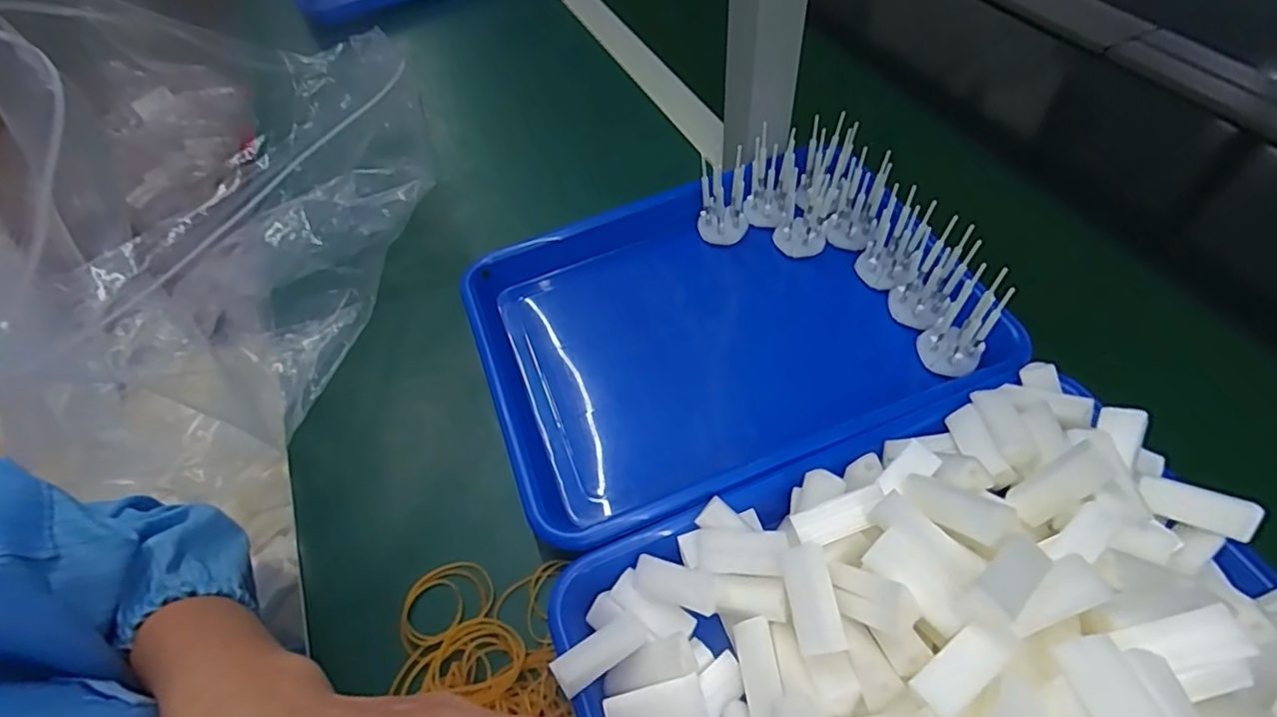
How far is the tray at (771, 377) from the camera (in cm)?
42.6
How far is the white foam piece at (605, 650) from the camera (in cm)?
29.0
